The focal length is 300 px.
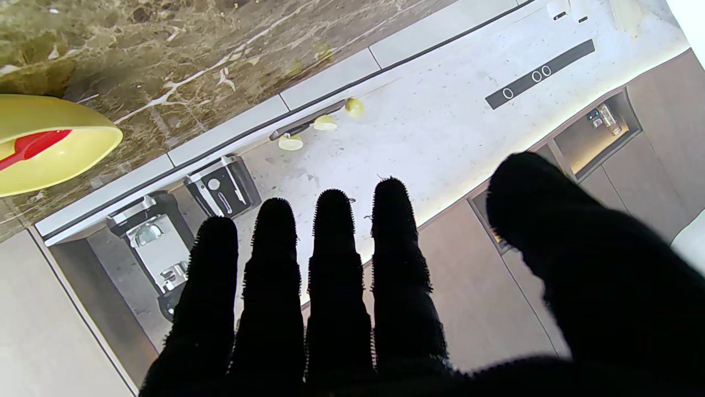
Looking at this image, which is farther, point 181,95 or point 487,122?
point 487,122

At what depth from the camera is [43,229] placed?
0.480 metres

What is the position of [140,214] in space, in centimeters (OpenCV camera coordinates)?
(-35.7, 3.1, 52.9)

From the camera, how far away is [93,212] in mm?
502

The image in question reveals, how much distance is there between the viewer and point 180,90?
0.306 metres

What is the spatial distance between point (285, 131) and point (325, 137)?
0.267 ft

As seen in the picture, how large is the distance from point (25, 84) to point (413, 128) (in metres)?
0.607

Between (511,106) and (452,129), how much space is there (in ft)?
0.608

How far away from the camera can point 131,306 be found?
1.696 ft

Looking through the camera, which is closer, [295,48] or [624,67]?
[295,48]

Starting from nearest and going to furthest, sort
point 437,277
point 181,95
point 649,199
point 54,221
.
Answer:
point 181,95, point 54,221, point 437,277, point 649,199

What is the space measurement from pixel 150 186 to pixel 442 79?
0.652 metres

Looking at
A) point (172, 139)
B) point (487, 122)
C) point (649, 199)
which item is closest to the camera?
point (172, 139)

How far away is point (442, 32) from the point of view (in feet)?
2.377

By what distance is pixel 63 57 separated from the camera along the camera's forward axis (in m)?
0.185

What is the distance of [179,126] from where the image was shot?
39.1 cm

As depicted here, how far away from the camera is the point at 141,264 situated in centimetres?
52.5

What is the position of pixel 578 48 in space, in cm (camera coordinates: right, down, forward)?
(64.7, -40.7, 81.5)

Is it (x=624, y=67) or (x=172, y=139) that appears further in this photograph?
(x=624, y=67)

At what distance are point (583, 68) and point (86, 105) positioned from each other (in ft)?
3.505

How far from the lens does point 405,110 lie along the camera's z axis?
2.201 feet

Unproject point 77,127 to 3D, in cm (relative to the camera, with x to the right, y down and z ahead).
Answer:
(-17.1, -4.5, 19.2)

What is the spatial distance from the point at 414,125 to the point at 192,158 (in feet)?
1.505
